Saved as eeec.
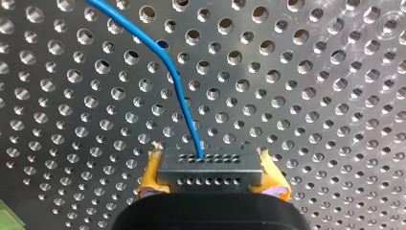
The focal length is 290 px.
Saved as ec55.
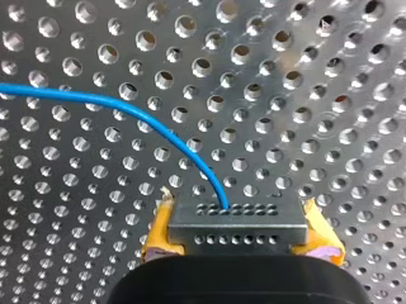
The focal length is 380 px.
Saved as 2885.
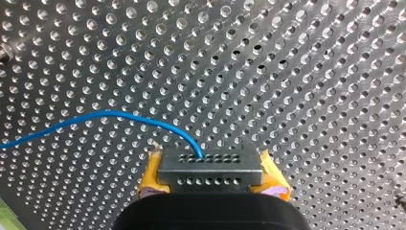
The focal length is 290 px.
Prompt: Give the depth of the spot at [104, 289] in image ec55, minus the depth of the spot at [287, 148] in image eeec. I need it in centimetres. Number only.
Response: 7.1

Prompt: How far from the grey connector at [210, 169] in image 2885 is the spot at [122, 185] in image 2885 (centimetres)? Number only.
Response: 30.5

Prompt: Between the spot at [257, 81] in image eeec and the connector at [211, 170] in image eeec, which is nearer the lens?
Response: connector at [211, 170] in image eeec

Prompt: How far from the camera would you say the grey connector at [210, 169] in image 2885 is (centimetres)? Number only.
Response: 11.3

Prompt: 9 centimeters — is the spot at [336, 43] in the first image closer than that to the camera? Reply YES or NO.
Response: NO

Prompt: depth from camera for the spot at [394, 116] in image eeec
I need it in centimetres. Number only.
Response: 20.4

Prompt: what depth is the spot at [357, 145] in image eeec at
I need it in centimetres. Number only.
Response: 22.0

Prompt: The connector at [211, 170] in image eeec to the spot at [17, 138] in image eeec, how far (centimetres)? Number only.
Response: 17.7

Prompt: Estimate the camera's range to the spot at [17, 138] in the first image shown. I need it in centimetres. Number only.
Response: 21.7

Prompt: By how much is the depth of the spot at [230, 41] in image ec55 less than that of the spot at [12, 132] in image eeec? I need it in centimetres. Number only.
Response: 3.2

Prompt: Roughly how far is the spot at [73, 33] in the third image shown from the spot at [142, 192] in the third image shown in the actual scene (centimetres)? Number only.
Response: 21.6

